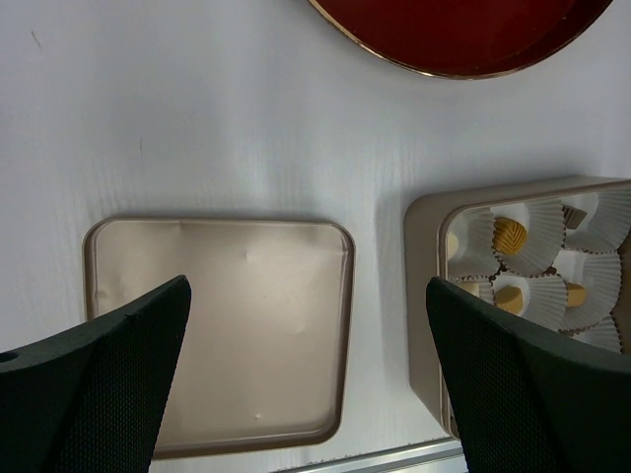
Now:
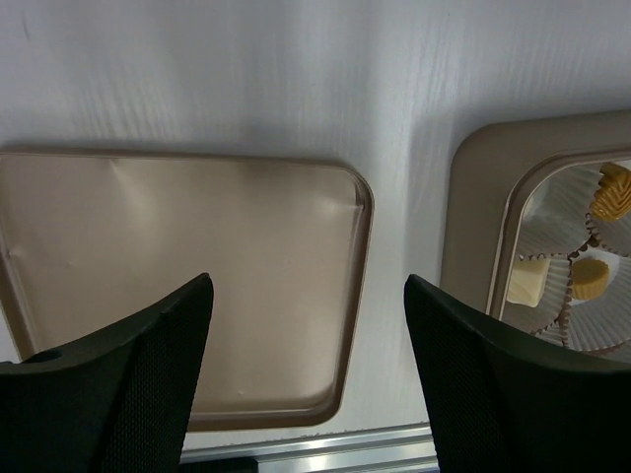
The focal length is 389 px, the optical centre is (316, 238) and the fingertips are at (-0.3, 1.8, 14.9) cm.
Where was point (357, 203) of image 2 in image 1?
[343, 250]
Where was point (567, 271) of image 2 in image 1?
[491, 290]
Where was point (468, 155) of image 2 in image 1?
[412, 215]
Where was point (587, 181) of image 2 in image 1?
[488, 226]
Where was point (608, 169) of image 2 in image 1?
[501, 221]
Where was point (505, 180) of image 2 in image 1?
[433, 223]
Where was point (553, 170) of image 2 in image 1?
[461, 211]
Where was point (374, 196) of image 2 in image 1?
[355, 243]
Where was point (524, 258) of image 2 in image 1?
[458, 279]
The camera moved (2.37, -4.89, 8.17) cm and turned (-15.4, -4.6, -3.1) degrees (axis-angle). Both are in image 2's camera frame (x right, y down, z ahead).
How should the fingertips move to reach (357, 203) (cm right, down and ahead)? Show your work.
Match in image 1: (343, 250)
Lens distortion: small
Corrected for the turn = (343, 250) rotated by (15.4, 4.6, 3.1) degrees = (378, 146)
Shift in y = 146 − 203 = -57 px
Pixels from centre = 146 − 238 = -92 px
Depth = (focal length × move down − pixels from centre × move ahead) / shift = (389 × (-4.89) − (-92) × 8.17) / (-57) = (-1902.21 − (-751.64)) / (-57) = -1150.57 / (-57) = 20.2 cm
Right of the camera = (x − centre x) × depth / focal length = (357 − 316) × 20.2 / 389 = 2.1 cm
Down from the camera = (y − centre y) × depth / focal length = (203 − 238) × 20.2 / 389 = -1.8 cm
From the fingertips = (right, down, depth) − fingertips = (2.1, -1.8, 20.2) − (-0.3, 1.8, 14.9) = (2.4, -3.6, 5.3) cm
Between the fingers? no
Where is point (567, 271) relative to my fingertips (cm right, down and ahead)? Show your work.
Match in image 1: (491, 290)
Lens distortion: small
Corrected for the turn = (491, 290) rotated by (15.4, 4.6, 3.1) degrees = (529, 195)
Shift in y = 195 − 271 = -76 px
Pixels from centre = 195 − 238 = -43 px
Depth = (focal length × move down − pixels from centre × move ahead) / shift = (389 × (-4.89) − (-43) × 8.17) / (-76) = (-1902.21 − (-351.31)) / (-76) = -1550.9 / (-76) = 20.4 cm
Right of the camera ≈ 13.4 cm
Down from the camera ≈ 1.7 cm
From the fingertips = (right, down, depth) − fingertips = (13.4, 1.7, 20.4) − (-0.3, 1.8, 14.9) = (13.7, -0.1, 5.5) cm
Between the fingers? no
